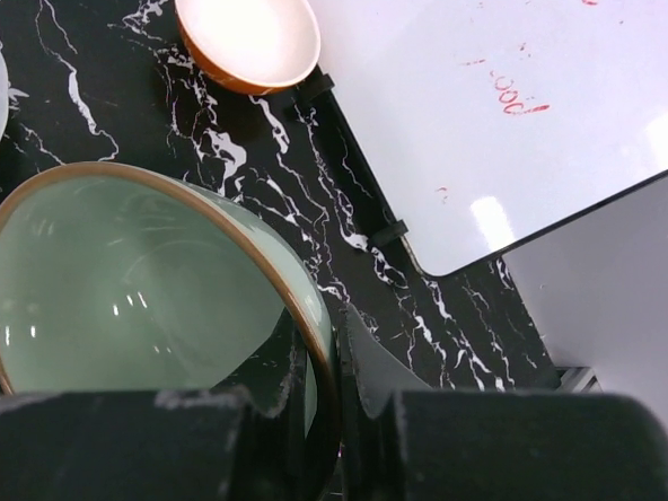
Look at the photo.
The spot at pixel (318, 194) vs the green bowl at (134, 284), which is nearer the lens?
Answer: green bowl at (134, 284)
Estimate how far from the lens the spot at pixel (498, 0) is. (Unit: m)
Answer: 0.38
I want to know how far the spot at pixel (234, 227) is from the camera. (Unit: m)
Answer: 0.10
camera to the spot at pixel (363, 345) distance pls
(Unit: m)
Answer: 0.10
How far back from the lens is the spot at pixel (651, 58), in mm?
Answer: 369
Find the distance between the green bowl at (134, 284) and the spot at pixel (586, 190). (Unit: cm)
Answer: 38
